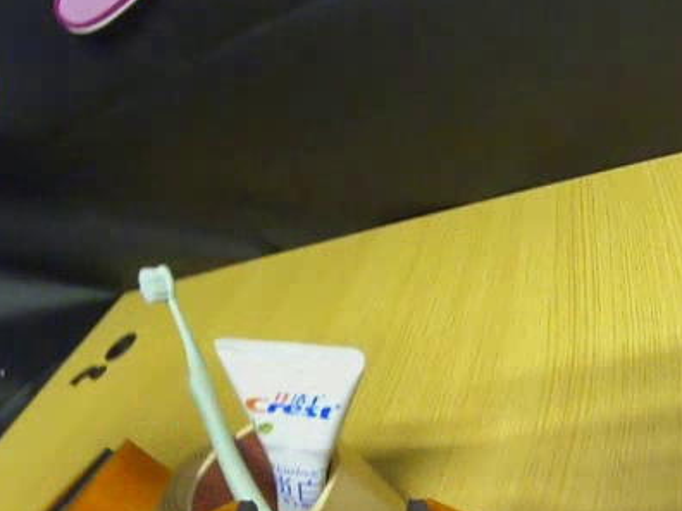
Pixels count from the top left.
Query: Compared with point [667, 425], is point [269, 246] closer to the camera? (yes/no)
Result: no
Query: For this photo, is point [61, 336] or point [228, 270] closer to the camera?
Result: point [228, 270]
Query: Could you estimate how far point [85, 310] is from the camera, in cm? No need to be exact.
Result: about 81 cm
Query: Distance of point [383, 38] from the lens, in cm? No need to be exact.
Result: about 37 cm
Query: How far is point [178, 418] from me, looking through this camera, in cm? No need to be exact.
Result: about 43 cm
